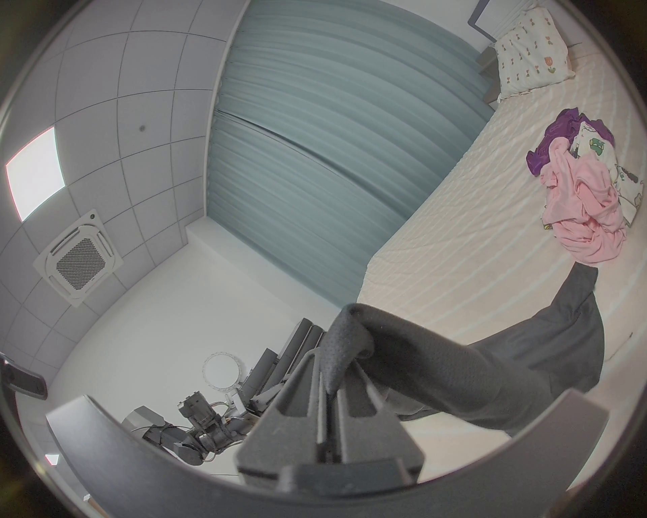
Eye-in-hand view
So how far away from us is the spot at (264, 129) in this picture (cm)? 153.4
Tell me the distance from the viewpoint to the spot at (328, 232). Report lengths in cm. 199.6
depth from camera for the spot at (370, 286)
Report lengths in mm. 1168
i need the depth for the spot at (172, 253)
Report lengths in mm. 2397
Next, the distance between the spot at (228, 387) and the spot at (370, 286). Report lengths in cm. 210.8
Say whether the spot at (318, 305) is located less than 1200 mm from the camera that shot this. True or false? false
